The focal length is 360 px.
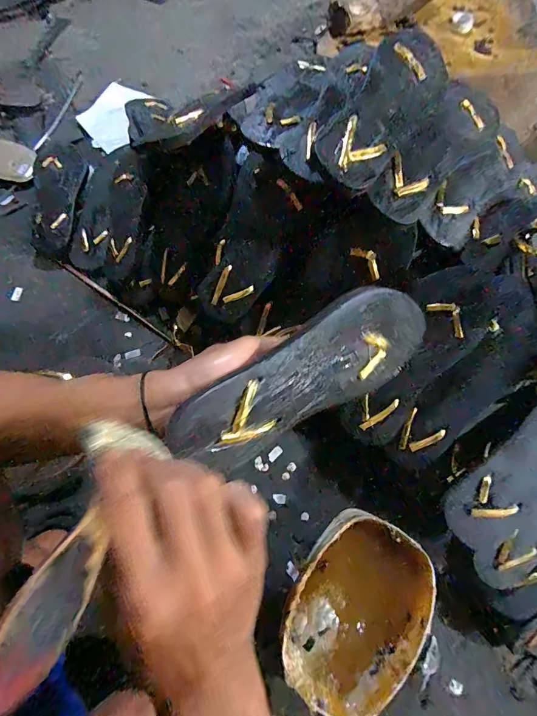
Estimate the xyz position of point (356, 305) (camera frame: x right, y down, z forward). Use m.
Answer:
(0.068, -0.041, 0.282)

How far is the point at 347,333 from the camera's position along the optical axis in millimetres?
289

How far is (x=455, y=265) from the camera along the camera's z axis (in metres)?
0.40

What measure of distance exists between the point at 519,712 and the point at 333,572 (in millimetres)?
279

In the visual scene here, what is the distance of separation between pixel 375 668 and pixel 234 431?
34.2 centimetres

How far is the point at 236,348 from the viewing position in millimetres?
268

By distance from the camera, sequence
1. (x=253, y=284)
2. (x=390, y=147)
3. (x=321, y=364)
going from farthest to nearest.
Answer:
(x=253, y=284) → (x=390, y=147) → (x=321, y=364)

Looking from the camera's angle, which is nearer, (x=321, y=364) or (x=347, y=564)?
(x=321, y=364)

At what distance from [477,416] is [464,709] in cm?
34.9

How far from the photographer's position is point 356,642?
15.93 inches

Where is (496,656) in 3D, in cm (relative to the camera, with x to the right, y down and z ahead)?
(28.2, 36.9, 44.8)

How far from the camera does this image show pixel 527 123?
0.64 meters

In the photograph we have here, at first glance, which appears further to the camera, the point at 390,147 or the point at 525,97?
the point at 525,97

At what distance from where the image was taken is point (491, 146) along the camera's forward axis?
0.43 metres

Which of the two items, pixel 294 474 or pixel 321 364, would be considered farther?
pixel 294 474

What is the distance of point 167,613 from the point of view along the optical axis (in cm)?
16.1

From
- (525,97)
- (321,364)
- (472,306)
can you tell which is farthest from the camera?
(525,97)

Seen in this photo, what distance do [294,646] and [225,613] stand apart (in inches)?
11.99

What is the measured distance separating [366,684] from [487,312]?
1.371 feet

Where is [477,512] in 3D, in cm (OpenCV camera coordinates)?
(23.1, 17.0, 40.0)

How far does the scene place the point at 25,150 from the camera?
0.71 metres

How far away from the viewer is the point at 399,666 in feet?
1.26

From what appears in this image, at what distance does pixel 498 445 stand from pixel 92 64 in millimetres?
1180
